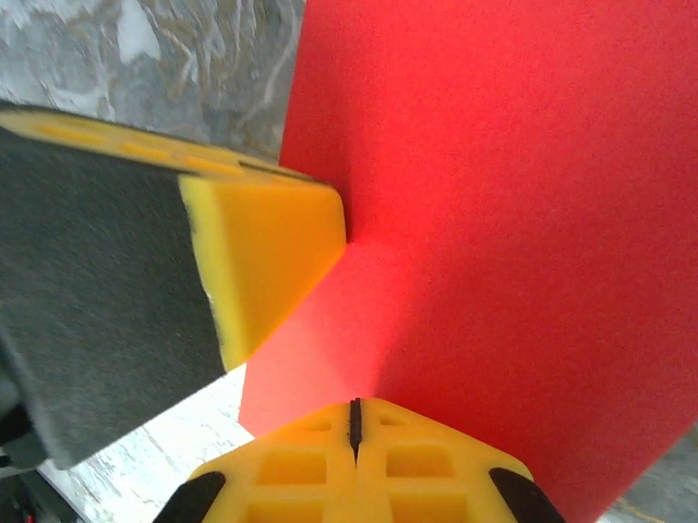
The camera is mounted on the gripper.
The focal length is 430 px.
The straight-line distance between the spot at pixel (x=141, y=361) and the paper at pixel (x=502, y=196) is 2.7 inches.
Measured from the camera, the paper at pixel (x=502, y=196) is 3.0 inches away.
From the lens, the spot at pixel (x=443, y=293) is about 3.3 inches away.
